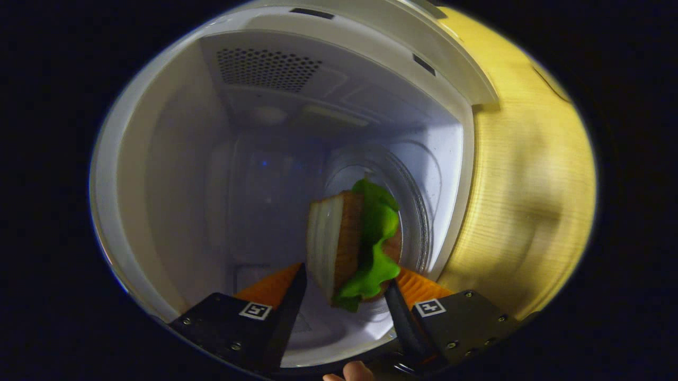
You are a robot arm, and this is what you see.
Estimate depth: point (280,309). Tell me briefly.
61 mm or so.

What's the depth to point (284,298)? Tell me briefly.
72 mm from the camera.

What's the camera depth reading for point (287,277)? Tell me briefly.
99 mm from the camera.

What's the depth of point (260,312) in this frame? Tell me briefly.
Close to 52 mm.

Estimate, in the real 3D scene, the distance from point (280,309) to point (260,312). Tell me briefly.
It comes to 12 mm.

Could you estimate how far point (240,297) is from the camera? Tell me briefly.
About 65 mm.

